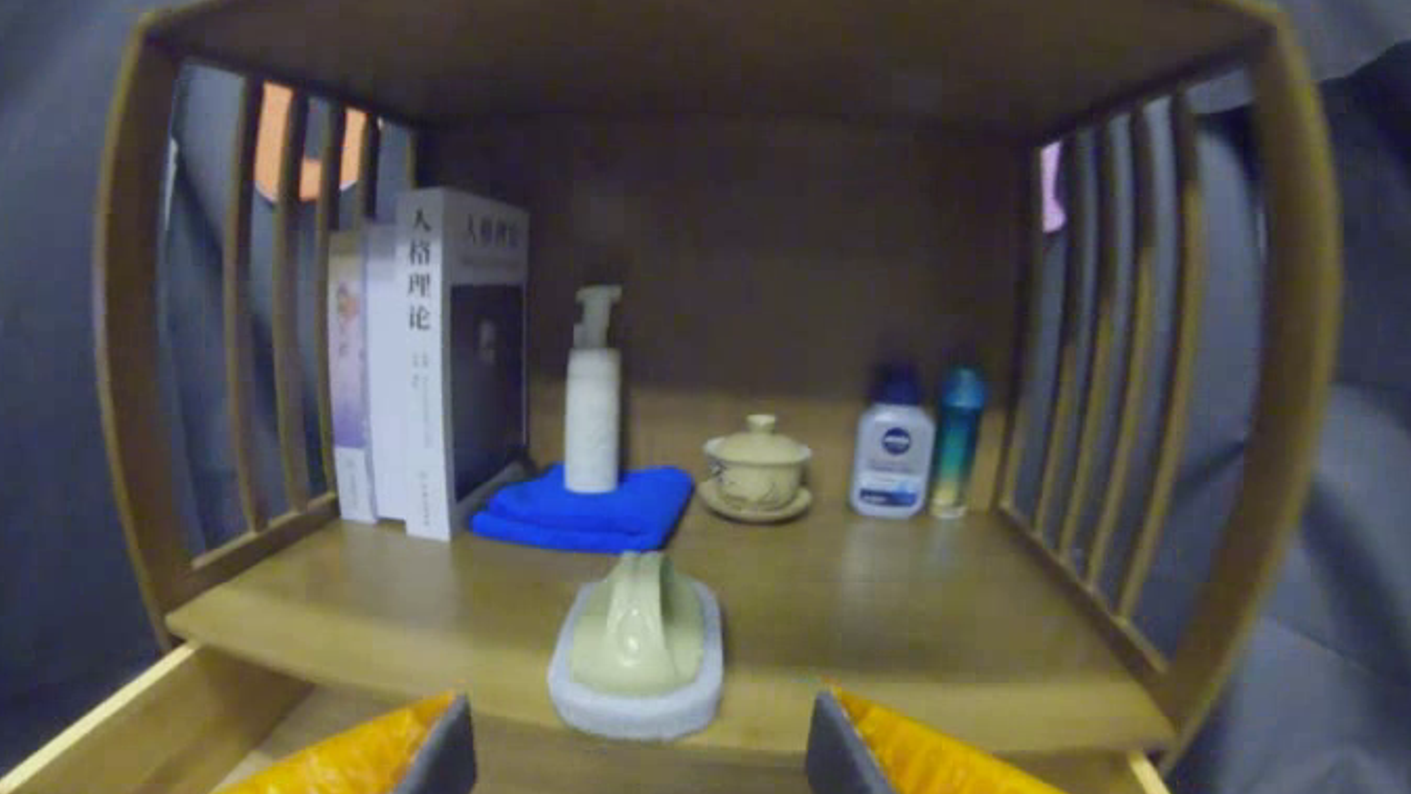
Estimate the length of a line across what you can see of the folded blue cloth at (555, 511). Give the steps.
Physical size ≈ 15.7 cm
Edges: (471, 513), (685, 509)
Size in pixels = √((685 − 471)² + (513 − 509)²) = 214 px
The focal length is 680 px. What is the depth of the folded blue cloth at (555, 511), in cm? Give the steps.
Depth = focal length × physical size ÷ size in pixels = 680 × 15.7 ÷ 214 = 49.9 cm
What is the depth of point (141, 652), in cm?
98.5
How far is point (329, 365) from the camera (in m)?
0.453
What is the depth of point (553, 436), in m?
0.602
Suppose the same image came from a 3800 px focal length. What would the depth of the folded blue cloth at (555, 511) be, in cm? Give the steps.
Depth = focal length × physical size ÷ size in pixels = 3800 × 15.7 ÷ 214 = 278.8 cm
